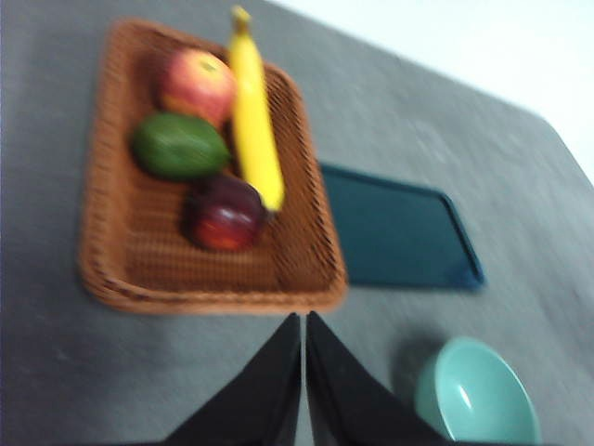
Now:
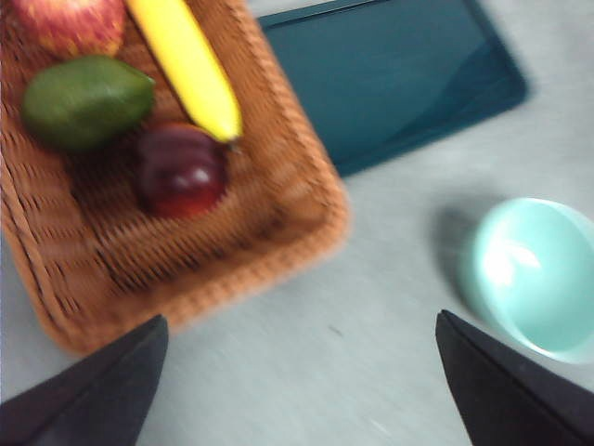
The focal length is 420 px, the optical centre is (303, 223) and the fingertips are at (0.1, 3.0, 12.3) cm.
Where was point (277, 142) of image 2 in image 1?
[303, 226]
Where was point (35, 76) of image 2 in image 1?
[157, 114]
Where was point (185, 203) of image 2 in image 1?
[224, 233]
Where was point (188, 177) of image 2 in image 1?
[239, 211]
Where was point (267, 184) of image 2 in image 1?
[279, 258]
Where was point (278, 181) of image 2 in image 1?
[291, 257]
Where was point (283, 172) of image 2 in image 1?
[298, 250]
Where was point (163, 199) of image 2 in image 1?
[211, 221]
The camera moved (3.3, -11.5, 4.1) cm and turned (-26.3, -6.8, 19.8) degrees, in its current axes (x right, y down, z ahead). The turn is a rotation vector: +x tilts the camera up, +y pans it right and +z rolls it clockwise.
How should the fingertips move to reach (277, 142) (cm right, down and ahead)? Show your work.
Same point in image 1: (303, 226)
Lens distortion: small
Without the rotation = (303, 226) rotated by (26.3, 6.8, -19.8) degrees = (321, 13)
Shift in y = 13 - 142 = -129 px
Pixels from centre = 13 - 223 = -210 px
Depth = (focal length * move down - pixels from centre * move ahead) / shift = (420 * (-11.5) - (-210) * 4.1) / (-129) = (-4830 - (-861)) / (-129) = -3969 / (-129) = 30.8 cm
Right of the camera = (x - centre x) * depth / focal length = (277 - 303) * 30.8 / 420 = -1.9 cm
Down from the camera = (y - centre y) * depth / focal length = (142 - 223) * 30.8 / 420 = -5.9 cm
Offset = (right, down, depth) - fingertips = (-1.9, -5.9, 30.8) - (0.1, 3.0, 12.3) = (-2.0, -8.9, 18.5) cm
Would closing now pinch that exact spot? no
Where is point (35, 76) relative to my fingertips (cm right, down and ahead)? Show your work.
Same point in image 1: (157, 114)
Lens distortion: small
Without the rotation = (157, 114) rotated by (26.3, 6.8, -19.8) degrees = (114, -57)
Shift in y = -57 - 76 = -133 px
Pixels from centre = -57 - 223 = -280 px
Depth = (focal length * move down - pixels from centre * move ahead) / shift = (420 * (-11.5) - (-280) * 4.1) / (-133) = (-4830 - (-1148)) / (-133) = -3682 / (-133) = 27.7 cm
Right of the camera = (x - centre x) * depth / focal length = (35 - 303) * 27.7 / 420 = -17.7 cm
Down from the camera = (y - centre y) * depth / focal length = (76 - 223) * 27.7 / 420 = -9.7 cm
Offset = (right, down, depth) - fingertips = (-17.7, -9.7, 27.7) - (0.1, 3.0, 12.3) = (-17.8, -12.7, 15.4) cm
Would closing now pinch that exact spot? no
